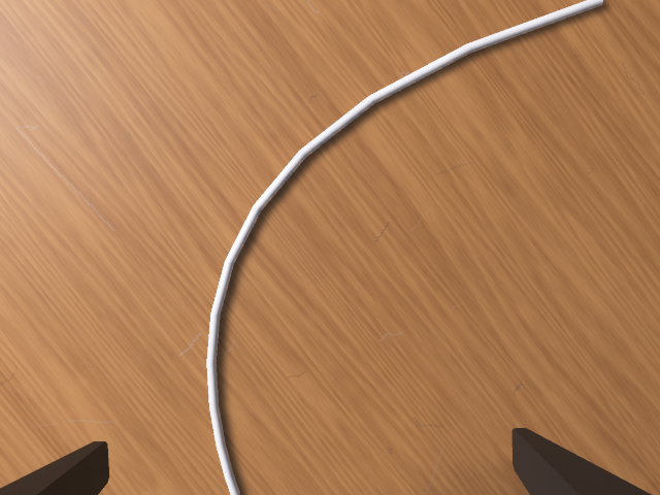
how far away is the spot at pixel (488, 36) from the camera in this shot
0.222 m.

What's the camera's distance to the spot at pixel (649, 389)?
0.234 m.

Depth estimate for the spot at pixel (335, 274), please.
0.231 m.

